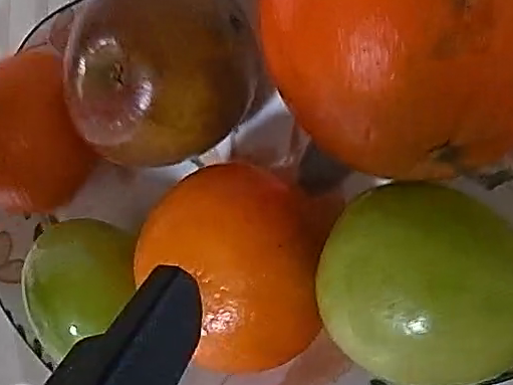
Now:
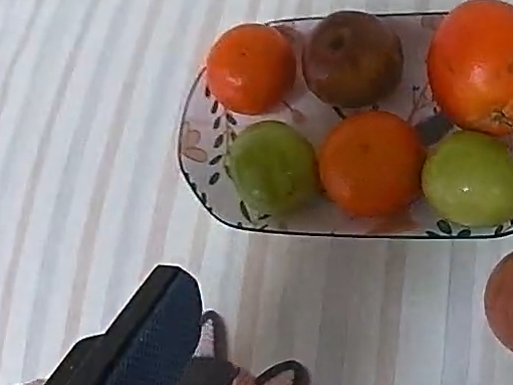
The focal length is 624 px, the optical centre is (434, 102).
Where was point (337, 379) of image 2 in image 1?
out of view
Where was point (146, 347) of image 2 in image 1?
on the gripper
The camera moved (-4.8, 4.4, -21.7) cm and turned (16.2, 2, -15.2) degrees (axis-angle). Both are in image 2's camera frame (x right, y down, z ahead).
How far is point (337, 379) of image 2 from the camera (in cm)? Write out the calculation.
In image 1: out of view, so can't triangulate
Estimated depth: about 34.9 cm
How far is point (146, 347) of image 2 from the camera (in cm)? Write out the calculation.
In image 1: it moves with the camera, so can't triangulate
Estimated depth: about 8.8 cm
